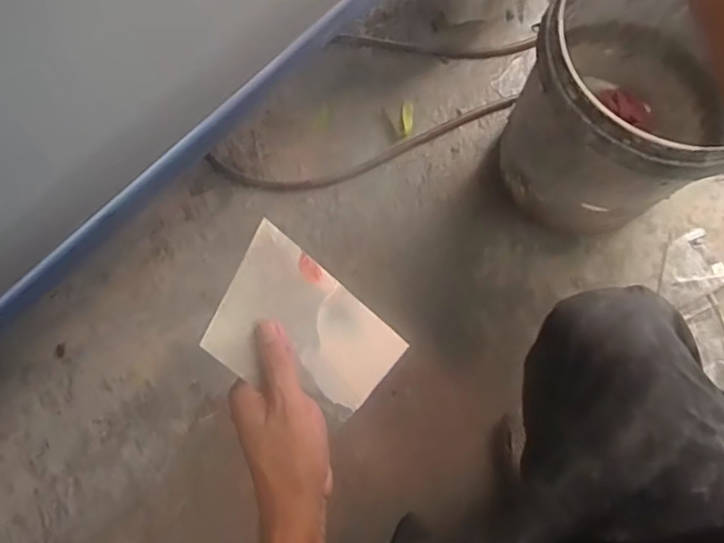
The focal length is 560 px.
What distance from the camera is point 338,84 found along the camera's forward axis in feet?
3.281

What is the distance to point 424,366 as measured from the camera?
0.842 metres

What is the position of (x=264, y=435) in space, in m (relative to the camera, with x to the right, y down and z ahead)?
(-0.061, 0.103, 0.352)

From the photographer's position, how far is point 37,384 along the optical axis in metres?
0.837

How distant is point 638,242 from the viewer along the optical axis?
3.042 feet

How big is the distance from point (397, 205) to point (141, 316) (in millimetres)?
446

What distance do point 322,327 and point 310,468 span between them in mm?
101

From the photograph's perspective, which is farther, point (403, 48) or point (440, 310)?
point (403, 48)

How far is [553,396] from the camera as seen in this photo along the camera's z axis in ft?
1.536

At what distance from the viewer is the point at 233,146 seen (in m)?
0.945

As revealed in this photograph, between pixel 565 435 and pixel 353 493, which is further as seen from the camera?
pixel 353 493

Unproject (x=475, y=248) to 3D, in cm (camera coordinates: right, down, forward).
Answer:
(18.6, -3.7, 92.0)

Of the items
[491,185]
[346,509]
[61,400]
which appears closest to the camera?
[346,509]

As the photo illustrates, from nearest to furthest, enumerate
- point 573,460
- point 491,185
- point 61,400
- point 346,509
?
point 573,460 < point 346,509 < point 61,400 < point 491,185

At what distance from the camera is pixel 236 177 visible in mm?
935

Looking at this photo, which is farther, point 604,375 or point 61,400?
point 61,400

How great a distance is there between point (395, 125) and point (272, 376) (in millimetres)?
690

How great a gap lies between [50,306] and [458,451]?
64.5 cm

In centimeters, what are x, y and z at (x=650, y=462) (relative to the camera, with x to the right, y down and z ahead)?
(23.2, 15.4, 45.2)

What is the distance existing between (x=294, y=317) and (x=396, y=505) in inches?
18.20

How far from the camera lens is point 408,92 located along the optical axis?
3.215 ft

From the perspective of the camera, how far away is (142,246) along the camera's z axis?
903 mm

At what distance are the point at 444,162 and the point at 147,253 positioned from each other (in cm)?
50.7
